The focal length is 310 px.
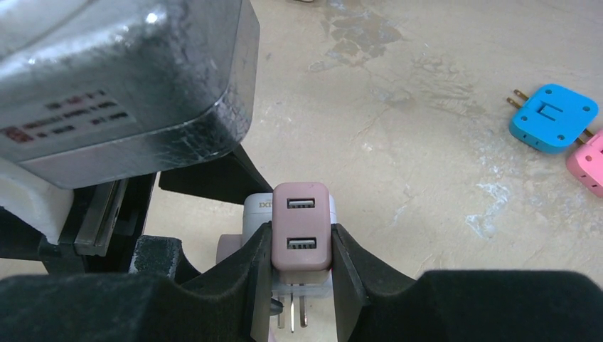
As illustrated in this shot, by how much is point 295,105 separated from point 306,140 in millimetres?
45

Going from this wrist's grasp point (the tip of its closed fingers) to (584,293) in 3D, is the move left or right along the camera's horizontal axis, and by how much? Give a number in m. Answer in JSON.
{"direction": "right", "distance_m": 0.032}

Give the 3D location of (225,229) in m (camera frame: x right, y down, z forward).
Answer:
(-0.087, 0.058, 0.328)

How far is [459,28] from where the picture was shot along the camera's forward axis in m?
0.35

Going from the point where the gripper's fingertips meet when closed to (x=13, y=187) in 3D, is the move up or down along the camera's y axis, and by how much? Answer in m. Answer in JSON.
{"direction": "up", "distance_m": 0.024}

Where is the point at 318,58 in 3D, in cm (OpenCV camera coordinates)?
(1.4, -13.7, 36.4)

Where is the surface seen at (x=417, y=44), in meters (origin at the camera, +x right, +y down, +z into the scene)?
(0.128, -0.151, 0.355)

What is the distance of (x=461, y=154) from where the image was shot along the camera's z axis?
1.057 ft

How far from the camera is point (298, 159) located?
338 mm

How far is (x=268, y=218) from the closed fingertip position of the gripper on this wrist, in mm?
38

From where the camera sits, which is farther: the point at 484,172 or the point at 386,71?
the point at 386,71

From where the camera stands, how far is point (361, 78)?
35.3 centimetres

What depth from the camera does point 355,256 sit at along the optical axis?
10.1 cm

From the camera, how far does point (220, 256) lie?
18.4 cm

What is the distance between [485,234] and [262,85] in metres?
0.29

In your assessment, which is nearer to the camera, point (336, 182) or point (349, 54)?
point (336, 182)

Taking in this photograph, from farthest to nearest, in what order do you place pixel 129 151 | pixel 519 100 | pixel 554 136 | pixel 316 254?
pixel 519 100
pixel 554 136
pixel 316 254
pixel 129 151

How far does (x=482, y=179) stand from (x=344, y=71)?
0.19 meters

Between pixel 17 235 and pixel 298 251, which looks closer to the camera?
pixel 17 235

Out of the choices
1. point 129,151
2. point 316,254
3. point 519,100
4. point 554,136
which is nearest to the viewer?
point 129,151

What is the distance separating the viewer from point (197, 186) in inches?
7.26

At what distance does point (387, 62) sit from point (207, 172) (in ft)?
0.88

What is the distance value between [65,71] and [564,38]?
0.46m

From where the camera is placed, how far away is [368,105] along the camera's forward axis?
0.34 m

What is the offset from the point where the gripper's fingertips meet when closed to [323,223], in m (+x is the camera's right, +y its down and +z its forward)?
(0.009, -0.006, -0.015)

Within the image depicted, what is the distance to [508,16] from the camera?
1.157 feet

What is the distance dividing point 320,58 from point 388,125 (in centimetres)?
11.4
